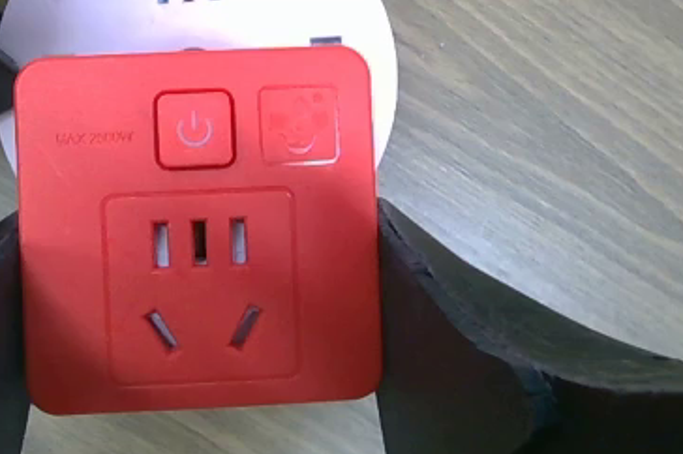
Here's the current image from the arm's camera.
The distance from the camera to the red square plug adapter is 12.1 cm.
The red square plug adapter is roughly 5.8 cm across.
